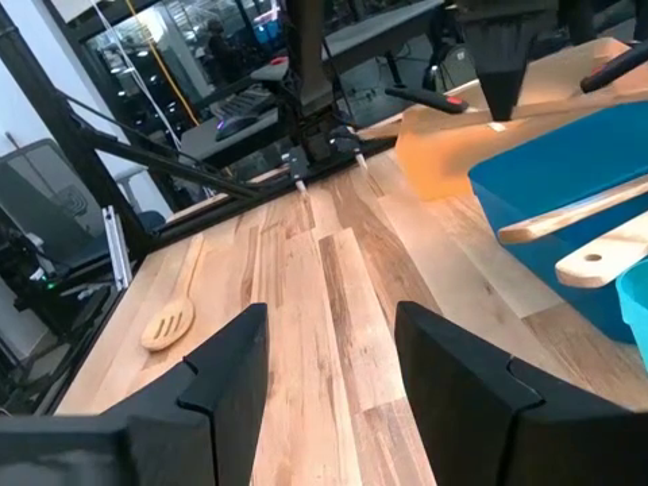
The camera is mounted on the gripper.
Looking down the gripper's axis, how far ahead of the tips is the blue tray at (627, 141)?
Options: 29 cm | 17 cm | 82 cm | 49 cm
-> 29 cm
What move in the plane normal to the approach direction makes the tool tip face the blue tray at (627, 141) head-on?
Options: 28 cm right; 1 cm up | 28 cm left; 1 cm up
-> 28 cm right; 1 cm up
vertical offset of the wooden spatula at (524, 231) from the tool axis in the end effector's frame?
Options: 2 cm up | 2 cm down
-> 2 cm down
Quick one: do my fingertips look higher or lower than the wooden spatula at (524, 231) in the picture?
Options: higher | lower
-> lower
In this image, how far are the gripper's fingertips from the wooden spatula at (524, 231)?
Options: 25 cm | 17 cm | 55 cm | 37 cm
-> 17 cm
